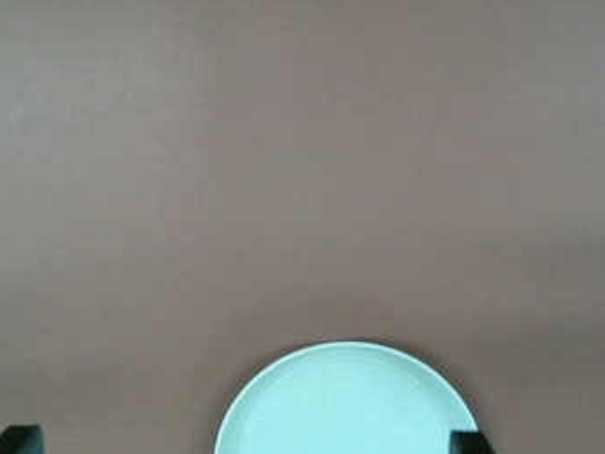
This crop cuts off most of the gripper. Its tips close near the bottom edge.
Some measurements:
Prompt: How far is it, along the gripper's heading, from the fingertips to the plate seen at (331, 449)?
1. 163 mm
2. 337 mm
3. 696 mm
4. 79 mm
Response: 2.

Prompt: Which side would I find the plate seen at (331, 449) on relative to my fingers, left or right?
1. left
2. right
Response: 2.

